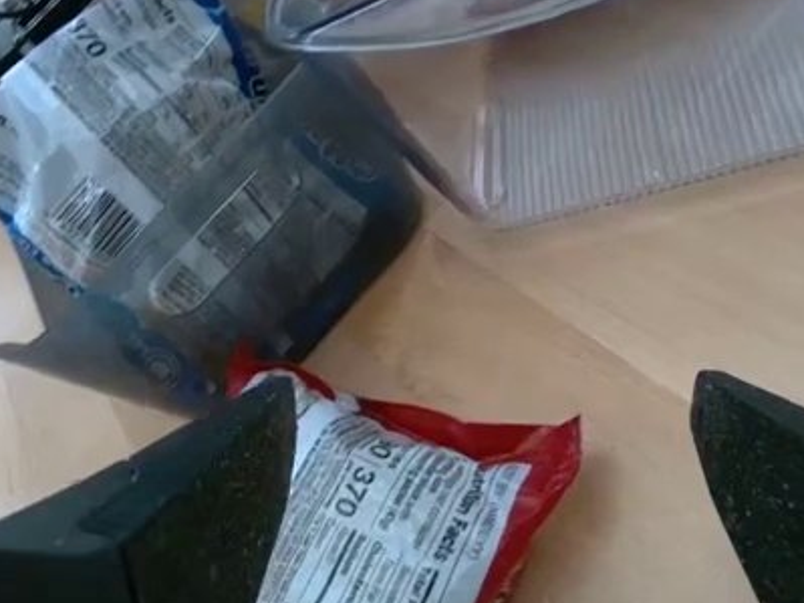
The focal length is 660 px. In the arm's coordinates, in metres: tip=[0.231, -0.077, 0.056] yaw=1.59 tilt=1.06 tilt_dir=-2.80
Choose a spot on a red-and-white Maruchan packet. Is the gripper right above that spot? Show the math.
Red-and-white Maruchan packet: at (428, 491)
Going straight down, the gripper lands at: (626, 527)
Error right in the picture ~ -0.040 m
Error up in the picture ~ 0.007 m
Picture right, in the arm's axes = (cos(yaw), sin(yaw)) = (cos(1.59), sin(1.59)) = (-0.019, 1.000)
Picture up, in the arm's axes = (-sin(yaw), cos(yaw)) = (-1.000, -0.019)
Move = error right * picture right + error up * picture up = -0.040 * (-0.019, 1.000) + 0.007 * (-1.000, -0.019) = (-0.006, -0.040) m
Goal = tip + move = (0.231, -0.077) + (-0.006, -0.040) = (0.225, -0.117) m
Length of the move = sqrt((-0.006)**2 + (-0.040)**2) = 0.040 m
Lined up (within 0.02 m)? 0.040 >= 0.02, so no
